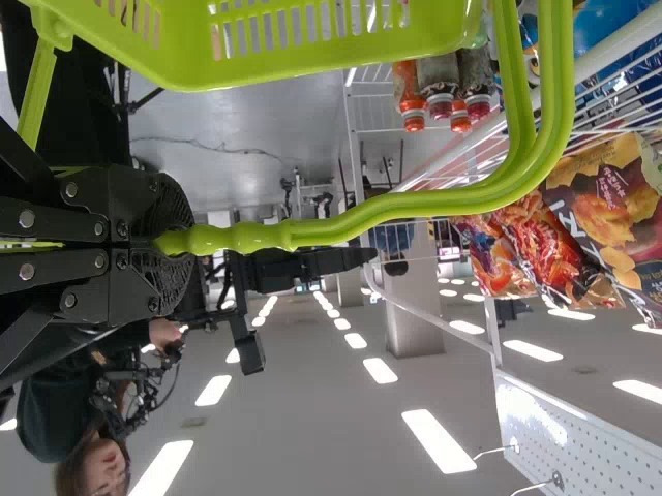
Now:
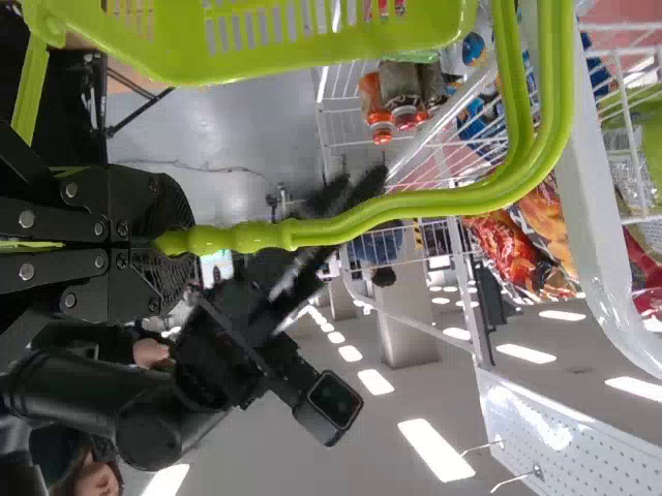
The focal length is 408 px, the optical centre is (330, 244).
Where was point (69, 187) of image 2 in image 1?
on the gripper
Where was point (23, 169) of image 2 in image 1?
on the gripper
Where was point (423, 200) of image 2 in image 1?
moved
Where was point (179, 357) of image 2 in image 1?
moved
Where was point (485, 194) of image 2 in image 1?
moved
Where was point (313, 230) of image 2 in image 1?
moved
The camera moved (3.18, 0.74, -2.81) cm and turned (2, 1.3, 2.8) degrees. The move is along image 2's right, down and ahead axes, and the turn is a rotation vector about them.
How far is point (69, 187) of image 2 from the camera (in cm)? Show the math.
Same point in image 1: it moves with the camera, so can't triangulate
Depth ≈ 13.5 cm
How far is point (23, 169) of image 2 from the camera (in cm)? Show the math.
Same point in image 1: it moves with the camera, so can't triangulate
Depth ≈ 11.9 cm
